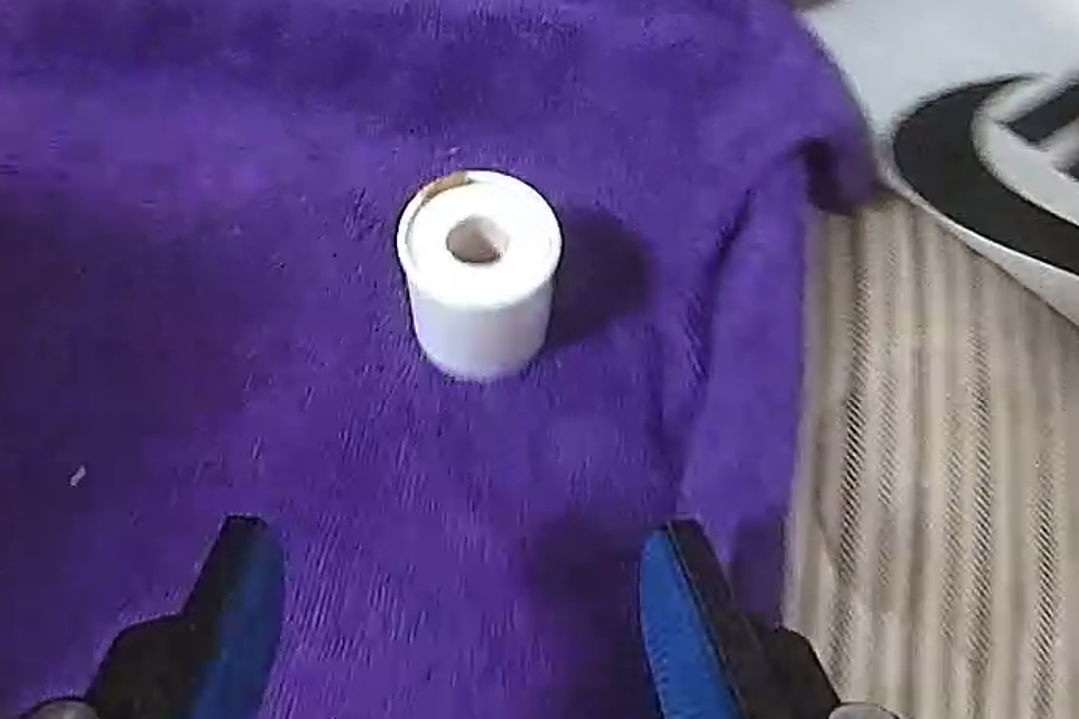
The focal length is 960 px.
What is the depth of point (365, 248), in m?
0.21
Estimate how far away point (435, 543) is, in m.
0.18
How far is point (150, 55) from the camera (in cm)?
22.6
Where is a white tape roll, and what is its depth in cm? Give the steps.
Position in the image: (481, 243)
Opposite edges: (479, 170), (479, 380)
Span in pixels = 380 − 170 = 210 px
Physical span ≈ 4.1 cm
Distance = focal length × physical span ÷ span in pixels = 960 × 4.1 ÷ 210 = 18.7 cm
